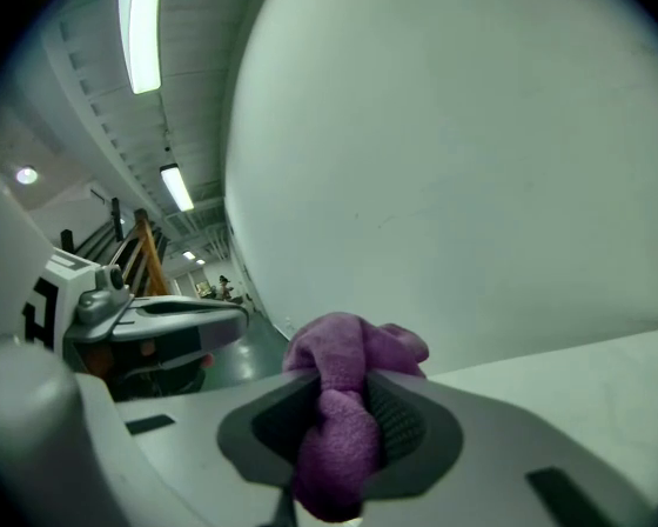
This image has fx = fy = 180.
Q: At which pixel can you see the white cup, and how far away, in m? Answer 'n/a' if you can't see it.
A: n/a
